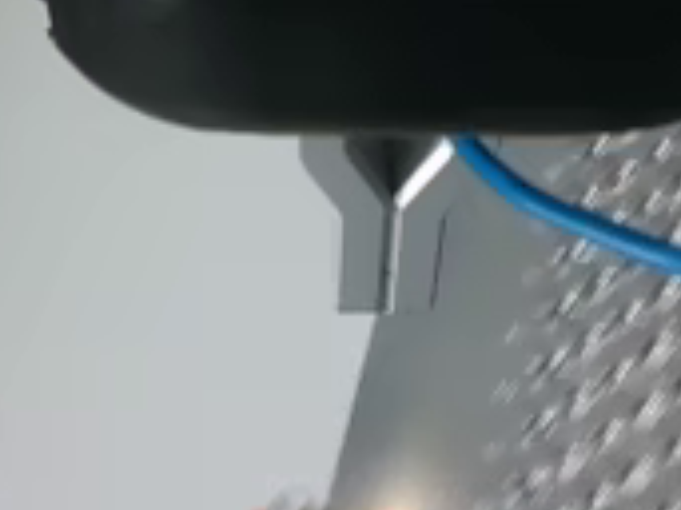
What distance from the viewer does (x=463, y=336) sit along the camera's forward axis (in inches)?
15.71

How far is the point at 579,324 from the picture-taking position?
388 millimetres

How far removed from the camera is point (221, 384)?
0.741 m

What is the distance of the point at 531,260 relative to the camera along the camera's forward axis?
40.3 centimetres

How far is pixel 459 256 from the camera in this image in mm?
412

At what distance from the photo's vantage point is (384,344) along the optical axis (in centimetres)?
40.6

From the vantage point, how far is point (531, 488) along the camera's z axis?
0.372 meters
